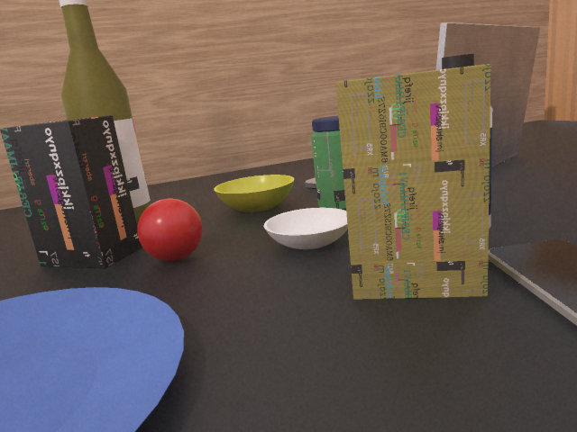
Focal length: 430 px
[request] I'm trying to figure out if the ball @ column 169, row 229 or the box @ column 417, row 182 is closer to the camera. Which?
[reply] the box
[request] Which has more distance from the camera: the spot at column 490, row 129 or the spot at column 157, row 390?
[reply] the spot at column 490, row 129
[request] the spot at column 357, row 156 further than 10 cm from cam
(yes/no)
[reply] yes
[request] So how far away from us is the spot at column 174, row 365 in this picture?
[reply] 25.1 cm
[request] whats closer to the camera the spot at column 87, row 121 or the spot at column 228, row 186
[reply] the spot at column 87, row 121
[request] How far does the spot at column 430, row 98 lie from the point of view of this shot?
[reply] 28.4 cm
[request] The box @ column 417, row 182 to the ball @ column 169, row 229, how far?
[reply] 24.9 cm
